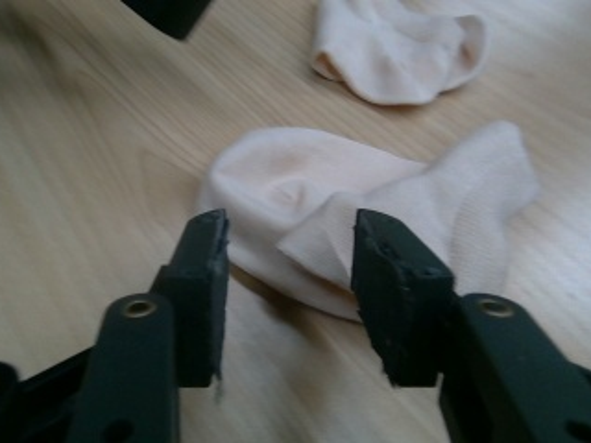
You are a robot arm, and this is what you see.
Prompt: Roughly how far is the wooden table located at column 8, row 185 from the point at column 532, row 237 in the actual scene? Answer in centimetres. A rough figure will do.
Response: 20 centimetres.

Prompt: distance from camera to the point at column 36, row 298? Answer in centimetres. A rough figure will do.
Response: 11 centimetres.

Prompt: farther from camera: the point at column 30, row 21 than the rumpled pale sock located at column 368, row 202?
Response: Yes.

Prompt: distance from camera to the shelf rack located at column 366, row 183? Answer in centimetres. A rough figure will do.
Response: Not in frame.

